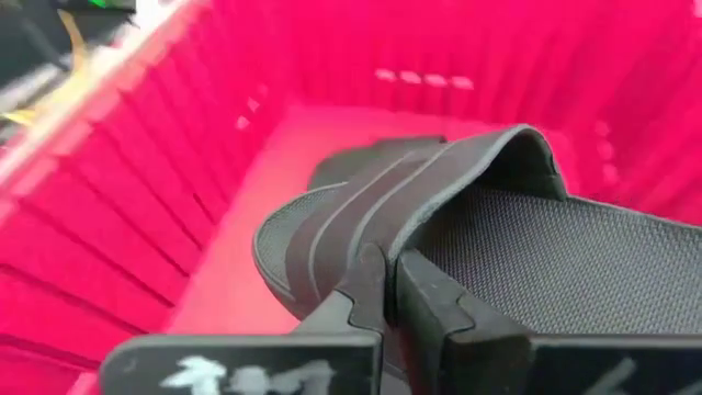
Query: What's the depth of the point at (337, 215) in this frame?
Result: ~14.2 centimeters
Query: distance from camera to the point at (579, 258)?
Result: ~15.5 centimeters
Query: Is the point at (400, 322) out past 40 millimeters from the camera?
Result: yep
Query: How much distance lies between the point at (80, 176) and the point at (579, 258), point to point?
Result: ~28.7 centimeters
